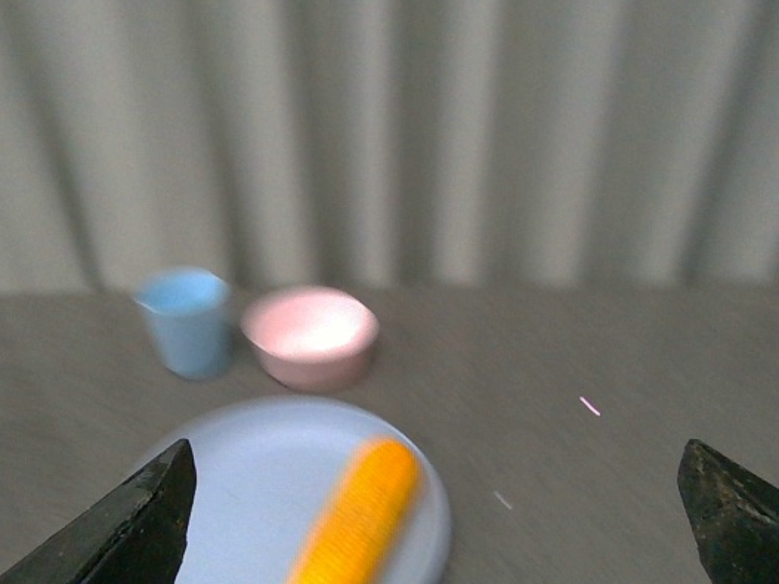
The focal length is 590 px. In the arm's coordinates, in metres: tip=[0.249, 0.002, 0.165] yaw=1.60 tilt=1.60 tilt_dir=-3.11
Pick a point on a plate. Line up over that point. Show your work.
Plate: at (269, 456)
Spot straight below the gripper: below the picture
Offset right in the picture ~ -0.103 m
Offset up in the picture ~ 0.287 m
Picture right, in the arm's axes = (cos(yaw), sin(yaw)) = (cos(1.60), sin(1.60)) = (-0.029, 1.000)
Picture up, in the arm's axes = (-sin(yaw), cos(yaw)) = (-1.000, -0.029)
Move = offset right * picture right + offset up * picture up = -0.103 * (-0.029, 1.000) + 0.287 * (-1.000, -0.029) = (-0.284, -0.111) m
New position = tip + move = (0.249, 0.002) + (-0.284, -0.111) = (-0.035, -0.109) m
Length of the move = sqrt((-0.284)**2 + (-0.111)**2) = 0.305 m
Already lined up (within 0.02 m)? 0.305 >= 0.02, so no
